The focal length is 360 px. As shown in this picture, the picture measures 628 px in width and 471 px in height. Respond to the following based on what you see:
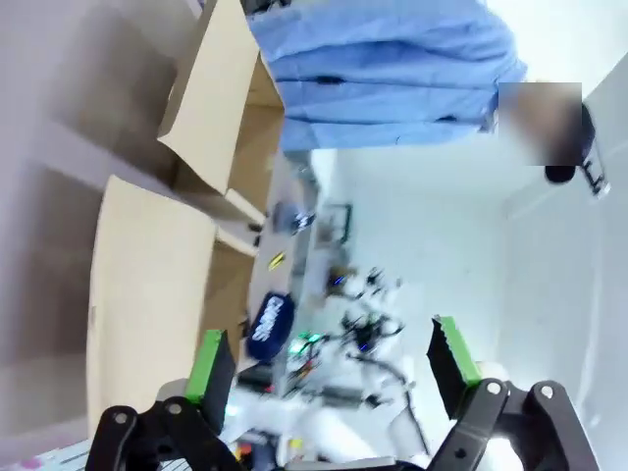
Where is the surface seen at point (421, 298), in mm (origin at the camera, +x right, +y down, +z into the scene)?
(1110, 599, 3535)

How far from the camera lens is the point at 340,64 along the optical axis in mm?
735

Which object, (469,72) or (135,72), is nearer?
(135,72)

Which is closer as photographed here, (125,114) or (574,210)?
(125,114)

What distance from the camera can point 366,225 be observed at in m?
3.70

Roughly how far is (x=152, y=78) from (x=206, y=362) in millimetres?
402

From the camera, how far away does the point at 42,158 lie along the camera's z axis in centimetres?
24.9

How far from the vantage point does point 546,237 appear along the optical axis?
9.203ft

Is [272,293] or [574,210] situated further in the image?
[574,210]

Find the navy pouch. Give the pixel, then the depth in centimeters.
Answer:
(271, 325), 95.3 centimeters

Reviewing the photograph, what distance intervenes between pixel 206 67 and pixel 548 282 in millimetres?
3260

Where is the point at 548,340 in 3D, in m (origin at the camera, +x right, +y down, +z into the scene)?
(2.013, 0.853, 2.518)

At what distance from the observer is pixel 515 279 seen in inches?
128.12

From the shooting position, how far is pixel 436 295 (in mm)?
3527

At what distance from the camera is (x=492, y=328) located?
3.42m

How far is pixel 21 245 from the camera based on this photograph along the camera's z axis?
0.774 ft

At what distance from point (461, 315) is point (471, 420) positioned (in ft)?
12.41

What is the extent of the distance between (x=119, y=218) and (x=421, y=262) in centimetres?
357.7
